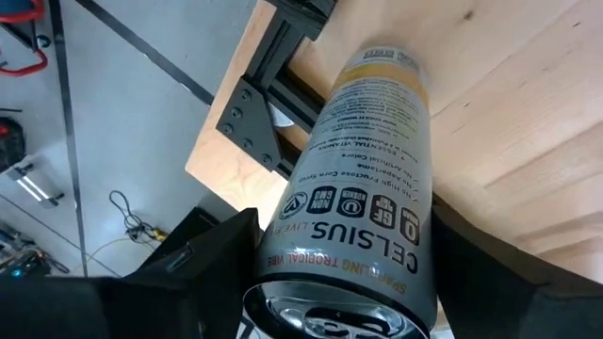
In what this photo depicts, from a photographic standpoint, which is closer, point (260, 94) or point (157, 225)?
point (260, 94)

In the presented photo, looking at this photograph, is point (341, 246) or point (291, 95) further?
point (291, 95)

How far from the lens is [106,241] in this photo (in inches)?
122.53

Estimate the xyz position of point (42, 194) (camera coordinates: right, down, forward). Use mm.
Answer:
(-2590, 215, 2994)

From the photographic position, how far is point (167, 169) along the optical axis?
185.2 cm

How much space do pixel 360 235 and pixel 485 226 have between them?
200 mm

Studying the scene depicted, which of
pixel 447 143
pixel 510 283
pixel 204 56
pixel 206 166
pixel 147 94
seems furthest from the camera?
pixel 147 94

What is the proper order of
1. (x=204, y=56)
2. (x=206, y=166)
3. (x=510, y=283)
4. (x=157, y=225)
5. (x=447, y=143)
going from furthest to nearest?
(x=157, y=225)
(x=204, y=56)
(x=206, y=166)
(x=447, y=143)
(x=510, y=283)

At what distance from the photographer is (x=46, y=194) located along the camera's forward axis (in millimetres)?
2956

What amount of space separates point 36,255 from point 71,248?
2.425 feet

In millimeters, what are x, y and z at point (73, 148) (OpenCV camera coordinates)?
(-1655, -176, 2174)

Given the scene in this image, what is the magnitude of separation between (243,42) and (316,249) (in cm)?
18.5

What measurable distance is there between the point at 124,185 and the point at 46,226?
1.998 meters

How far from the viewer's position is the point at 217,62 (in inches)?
48.22

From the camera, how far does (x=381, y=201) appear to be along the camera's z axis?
0.298ft

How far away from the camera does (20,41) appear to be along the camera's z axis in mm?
1528

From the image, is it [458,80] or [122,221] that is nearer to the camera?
[458,80]

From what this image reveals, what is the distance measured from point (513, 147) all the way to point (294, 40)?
0.501ft

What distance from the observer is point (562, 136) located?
17.6 cm

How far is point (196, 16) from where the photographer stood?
1.140 m

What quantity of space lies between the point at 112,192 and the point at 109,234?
2.699 ft

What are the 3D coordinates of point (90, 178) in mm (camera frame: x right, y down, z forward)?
(-1666, 44, 2365)

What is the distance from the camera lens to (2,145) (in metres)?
2.284
